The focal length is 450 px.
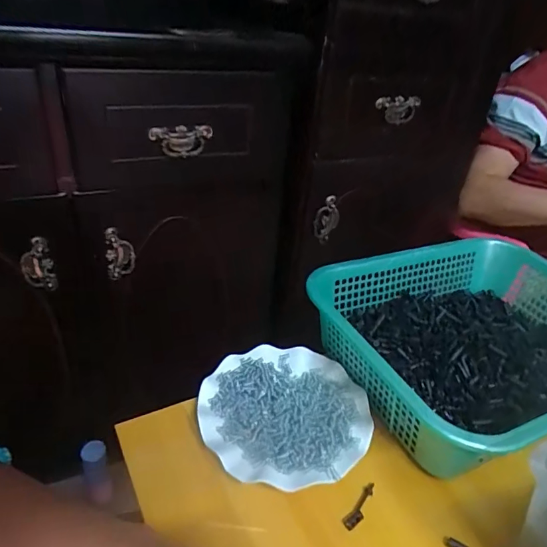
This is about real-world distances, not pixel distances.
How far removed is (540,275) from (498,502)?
15.11 inches

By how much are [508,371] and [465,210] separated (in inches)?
18.82

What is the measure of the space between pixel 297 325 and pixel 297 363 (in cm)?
37.5

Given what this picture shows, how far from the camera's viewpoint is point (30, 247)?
2.042ft

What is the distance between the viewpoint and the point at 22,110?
51.7 centimetres

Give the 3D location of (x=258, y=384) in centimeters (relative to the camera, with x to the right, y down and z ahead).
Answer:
(-1.7, 12.5, 50.3)

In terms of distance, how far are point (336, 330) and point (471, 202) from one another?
55.1 centimetres

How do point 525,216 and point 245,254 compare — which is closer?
point 245,254

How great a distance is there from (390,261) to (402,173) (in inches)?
11.32

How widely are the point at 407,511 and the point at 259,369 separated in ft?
0.677

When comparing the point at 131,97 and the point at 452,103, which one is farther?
the point at 452,103

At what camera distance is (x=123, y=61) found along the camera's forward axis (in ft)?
1.698

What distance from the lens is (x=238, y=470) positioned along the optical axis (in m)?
0.420

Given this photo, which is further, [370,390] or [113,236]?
[113,236]

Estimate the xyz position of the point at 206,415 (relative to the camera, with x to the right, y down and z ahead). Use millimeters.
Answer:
(-70, 148, 469)

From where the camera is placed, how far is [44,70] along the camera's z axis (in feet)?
1.706

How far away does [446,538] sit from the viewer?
0.403 m

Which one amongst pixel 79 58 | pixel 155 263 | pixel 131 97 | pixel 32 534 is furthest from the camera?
pixel 155 263

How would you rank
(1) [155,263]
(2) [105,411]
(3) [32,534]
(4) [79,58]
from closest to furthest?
(3) [32,534] < (4) [79,58] < (1) [155,263] < (2) [105,411]

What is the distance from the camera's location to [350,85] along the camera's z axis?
27.36 inches

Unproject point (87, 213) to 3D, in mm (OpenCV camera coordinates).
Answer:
(-265, -86, 640)

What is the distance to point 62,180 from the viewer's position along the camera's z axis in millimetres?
591

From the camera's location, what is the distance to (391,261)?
629mm
